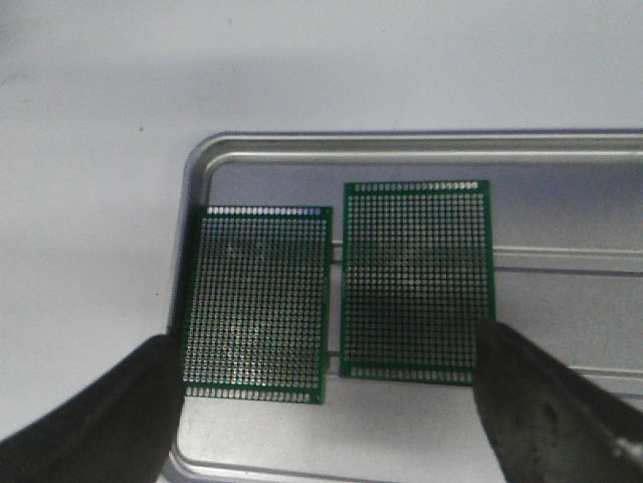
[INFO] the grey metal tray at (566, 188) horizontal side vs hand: Right.
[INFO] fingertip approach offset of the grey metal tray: 9.3 centimeters.
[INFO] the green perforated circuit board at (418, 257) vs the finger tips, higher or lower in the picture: Higher.
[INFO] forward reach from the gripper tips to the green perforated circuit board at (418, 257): 8.5 centimeters.
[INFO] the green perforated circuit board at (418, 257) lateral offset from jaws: Right by 3.9 centimeters.
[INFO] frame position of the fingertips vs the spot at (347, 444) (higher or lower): Higher.
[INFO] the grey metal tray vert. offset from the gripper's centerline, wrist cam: Up by 1.7 centimeters.
